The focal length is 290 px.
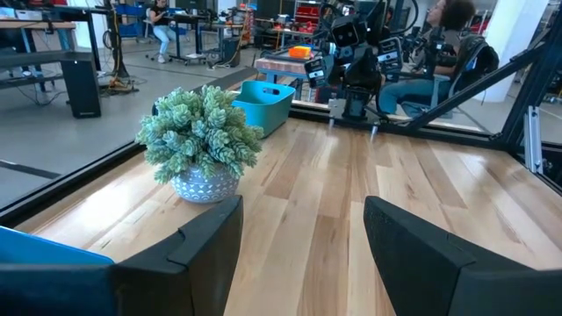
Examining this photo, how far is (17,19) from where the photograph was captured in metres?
2.872

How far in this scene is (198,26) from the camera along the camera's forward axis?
5.145 metres

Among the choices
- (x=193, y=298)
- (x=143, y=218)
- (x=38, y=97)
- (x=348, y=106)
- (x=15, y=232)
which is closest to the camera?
(x=193, y=298)

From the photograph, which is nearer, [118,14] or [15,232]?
[15,232]

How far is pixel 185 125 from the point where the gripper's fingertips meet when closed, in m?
0.256

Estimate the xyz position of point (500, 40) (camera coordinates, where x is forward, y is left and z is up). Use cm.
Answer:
(365.3, -283.3, 155.9)

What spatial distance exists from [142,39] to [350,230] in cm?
639.4

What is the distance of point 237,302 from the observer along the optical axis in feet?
0.837

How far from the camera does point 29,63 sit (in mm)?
3037

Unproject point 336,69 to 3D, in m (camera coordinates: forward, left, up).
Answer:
(0.534, -0.101, 0.171)

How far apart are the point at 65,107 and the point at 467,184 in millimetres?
3969

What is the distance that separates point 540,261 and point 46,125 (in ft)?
11.833

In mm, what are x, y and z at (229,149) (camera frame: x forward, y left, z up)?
(325, 61, 13)

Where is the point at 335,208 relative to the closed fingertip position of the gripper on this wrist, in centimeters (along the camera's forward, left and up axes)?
(29.2, -6.5, -4.8)

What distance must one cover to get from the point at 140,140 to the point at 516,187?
24.35 inches

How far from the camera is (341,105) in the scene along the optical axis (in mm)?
768

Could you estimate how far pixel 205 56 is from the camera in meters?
5.369

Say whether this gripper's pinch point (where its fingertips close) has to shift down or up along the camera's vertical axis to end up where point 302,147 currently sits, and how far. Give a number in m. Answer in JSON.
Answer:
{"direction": "up", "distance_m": 0.045}

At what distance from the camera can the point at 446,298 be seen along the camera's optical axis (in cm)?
6.2

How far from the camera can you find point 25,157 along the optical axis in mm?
2177

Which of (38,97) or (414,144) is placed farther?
(38,97)

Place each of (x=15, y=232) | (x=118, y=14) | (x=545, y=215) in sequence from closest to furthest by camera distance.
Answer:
(x=15, y=232), (x=545, y=215), (x=118, y=14)

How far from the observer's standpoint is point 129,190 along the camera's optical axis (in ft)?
1.294

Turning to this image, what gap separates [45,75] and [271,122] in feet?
14.004

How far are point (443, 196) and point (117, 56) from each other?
500.5cm

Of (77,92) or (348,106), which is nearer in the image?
(348,106)

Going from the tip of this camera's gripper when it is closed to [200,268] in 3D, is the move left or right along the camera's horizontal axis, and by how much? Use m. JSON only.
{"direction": "left", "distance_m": 0.029}
